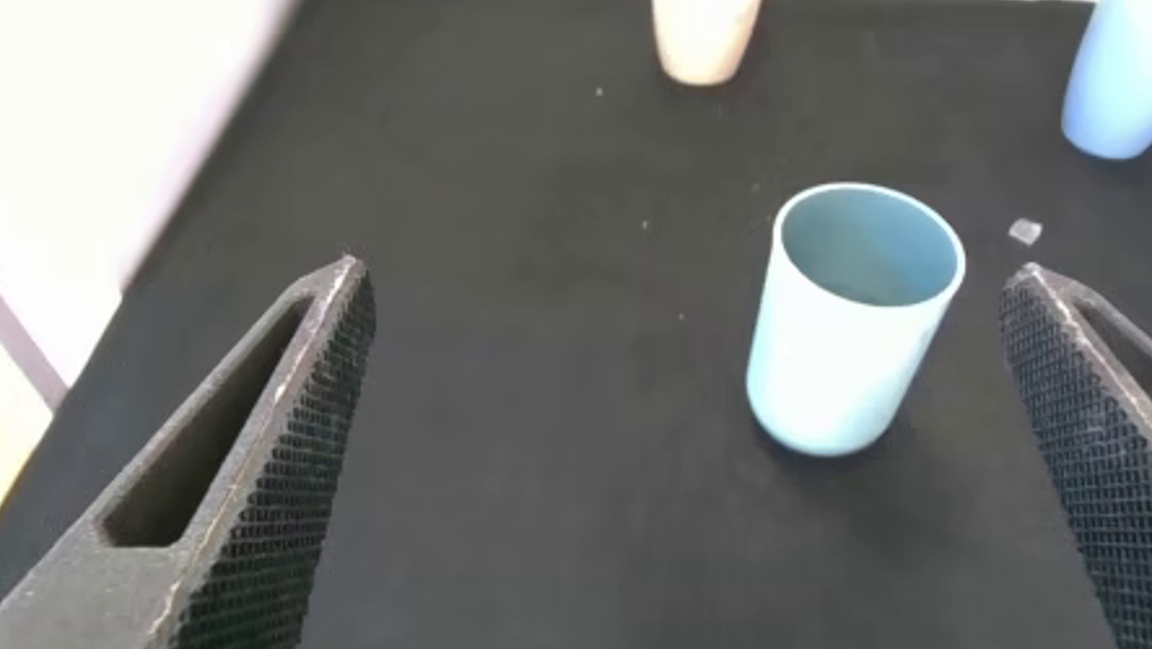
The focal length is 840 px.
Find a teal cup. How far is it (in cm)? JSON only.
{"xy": [849, 315], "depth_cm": 29.4}
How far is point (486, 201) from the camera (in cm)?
48.3
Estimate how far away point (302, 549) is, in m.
0.094
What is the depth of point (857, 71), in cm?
58.4
